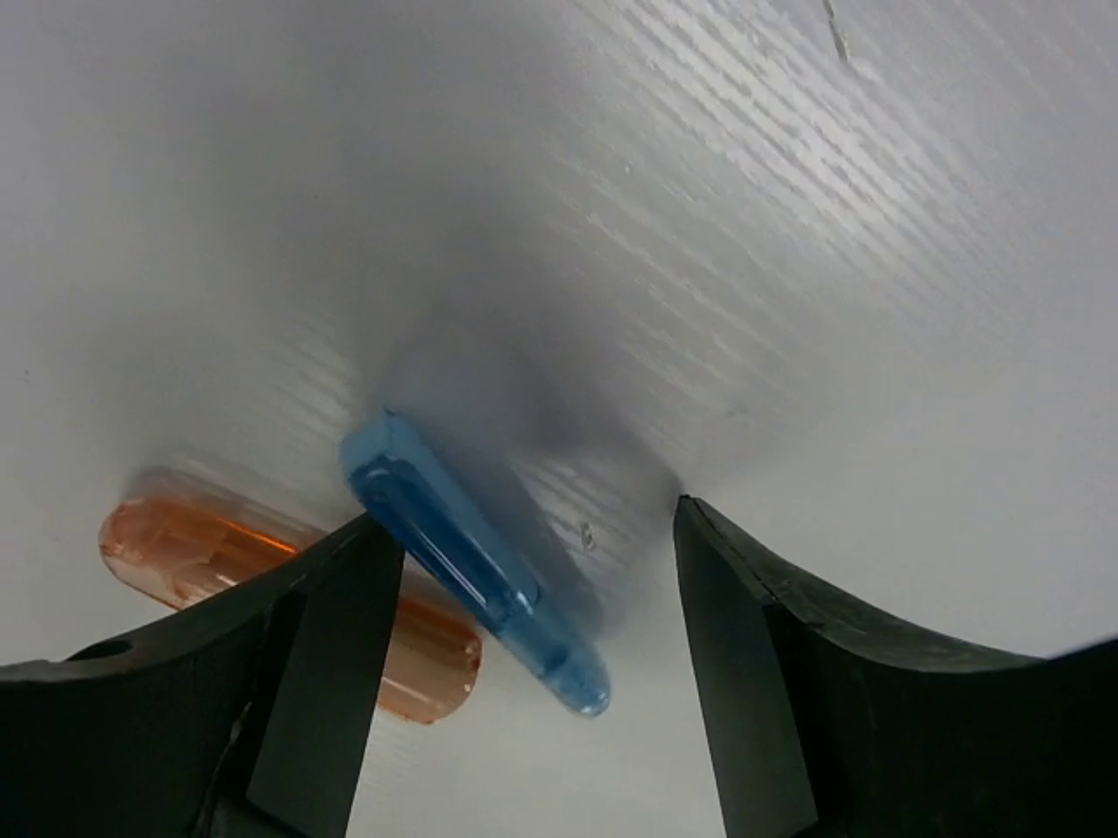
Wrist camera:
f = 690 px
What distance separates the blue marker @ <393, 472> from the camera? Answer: Approximately 0.130 metres.
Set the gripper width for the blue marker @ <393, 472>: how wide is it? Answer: roughly 0.015 metres
